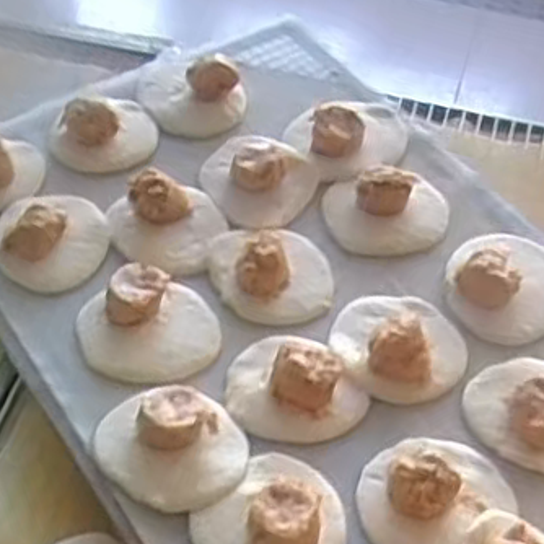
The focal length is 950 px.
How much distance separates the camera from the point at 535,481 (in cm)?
61.2

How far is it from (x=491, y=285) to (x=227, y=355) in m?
0.193

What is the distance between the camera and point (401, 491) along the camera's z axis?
22.28 inches

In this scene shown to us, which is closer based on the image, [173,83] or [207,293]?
[207,293]

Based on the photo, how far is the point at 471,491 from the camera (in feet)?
1.948

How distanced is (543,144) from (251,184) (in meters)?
0.258

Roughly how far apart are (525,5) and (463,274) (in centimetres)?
194.7

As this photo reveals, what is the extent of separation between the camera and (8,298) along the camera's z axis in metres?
0.676

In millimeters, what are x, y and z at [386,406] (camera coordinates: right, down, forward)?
(76, 90, 643)

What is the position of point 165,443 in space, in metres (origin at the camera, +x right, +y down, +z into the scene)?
(-0.066, 0.107, 0.585)

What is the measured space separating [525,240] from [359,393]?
0.686 ft

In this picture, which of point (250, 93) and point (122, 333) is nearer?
point (122, 333)

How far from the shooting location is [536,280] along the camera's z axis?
0.718m

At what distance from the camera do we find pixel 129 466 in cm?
58.3

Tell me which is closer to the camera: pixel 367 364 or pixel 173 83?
pixel 367 364

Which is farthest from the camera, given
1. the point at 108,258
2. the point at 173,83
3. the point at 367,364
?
the point at 173,83

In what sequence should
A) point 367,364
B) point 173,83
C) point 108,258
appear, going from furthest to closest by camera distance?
point 173,83
point 108,258
point 367,364

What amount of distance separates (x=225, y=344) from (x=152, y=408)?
0.103 m

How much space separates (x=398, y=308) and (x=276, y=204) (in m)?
0.135

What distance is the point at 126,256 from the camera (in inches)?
28.20

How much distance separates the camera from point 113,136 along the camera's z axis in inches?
31.10

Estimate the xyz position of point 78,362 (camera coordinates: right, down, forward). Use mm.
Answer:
(-133, 62, 644)

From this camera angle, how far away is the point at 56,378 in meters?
0.628
